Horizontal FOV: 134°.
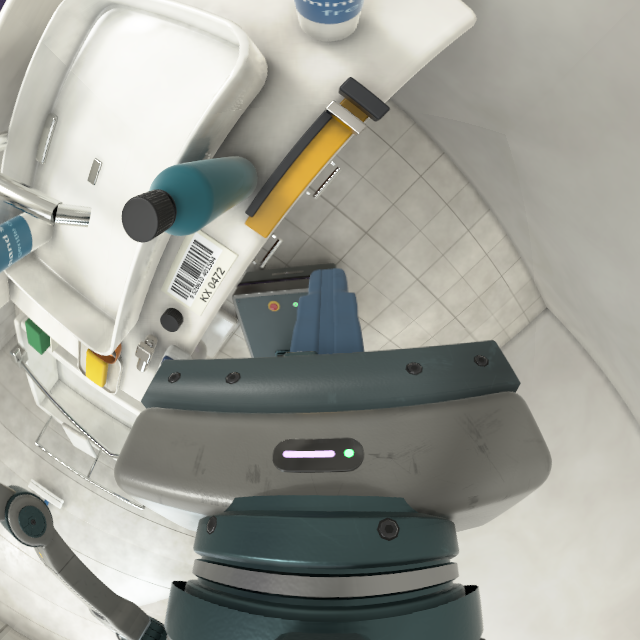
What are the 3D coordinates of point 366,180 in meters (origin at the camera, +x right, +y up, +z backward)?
(0.196, 0.589, -1.046)

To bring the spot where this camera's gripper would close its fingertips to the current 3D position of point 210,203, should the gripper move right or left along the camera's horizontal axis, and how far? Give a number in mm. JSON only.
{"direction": "left", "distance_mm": 85}

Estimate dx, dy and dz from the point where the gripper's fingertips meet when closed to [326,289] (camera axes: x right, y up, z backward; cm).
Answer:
(-0.2, -0.6, 2.6)

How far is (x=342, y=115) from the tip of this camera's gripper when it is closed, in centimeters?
19.6

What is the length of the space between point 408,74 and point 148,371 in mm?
678

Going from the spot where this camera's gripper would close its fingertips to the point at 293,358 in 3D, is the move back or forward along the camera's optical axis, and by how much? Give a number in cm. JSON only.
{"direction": "back", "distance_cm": 8.4}

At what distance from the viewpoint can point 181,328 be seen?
43.1cm

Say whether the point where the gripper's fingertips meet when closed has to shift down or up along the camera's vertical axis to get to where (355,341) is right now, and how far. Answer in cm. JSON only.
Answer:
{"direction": "down", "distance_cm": 3.0}

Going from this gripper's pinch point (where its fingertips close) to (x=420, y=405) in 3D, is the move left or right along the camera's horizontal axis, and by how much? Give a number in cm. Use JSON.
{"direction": "right", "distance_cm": 1.9}

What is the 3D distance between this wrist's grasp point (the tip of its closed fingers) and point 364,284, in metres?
1.200

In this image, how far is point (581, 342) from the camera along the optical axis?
1.016 metres

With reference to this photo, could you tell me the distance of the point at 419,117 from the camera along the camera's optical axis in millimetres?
799

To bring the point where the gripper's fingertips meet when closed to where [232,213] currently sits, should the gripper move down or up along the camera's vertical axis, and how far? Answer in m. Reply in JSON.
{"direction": "up", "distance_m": 0.115}

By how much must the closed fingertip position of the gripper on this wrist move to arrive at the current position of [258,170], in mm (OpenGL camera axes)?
(-79, 158, -129)

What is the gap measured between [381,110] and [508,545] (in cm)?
167.3

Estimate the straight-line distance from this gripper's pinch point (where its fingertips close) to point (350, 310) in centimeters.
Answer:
4.8

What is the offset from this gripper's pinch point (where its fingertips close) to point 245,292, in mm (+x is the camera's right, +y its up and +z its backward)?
(-310, 91, -929)

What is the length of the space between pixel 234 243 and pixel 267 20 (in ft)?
0.991

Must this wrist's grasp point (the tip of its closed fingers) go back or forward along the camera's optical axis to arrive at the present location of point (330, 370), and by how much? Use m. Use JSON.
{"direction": "back", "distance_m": 0.089}

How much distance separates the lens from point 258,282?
1.154 m
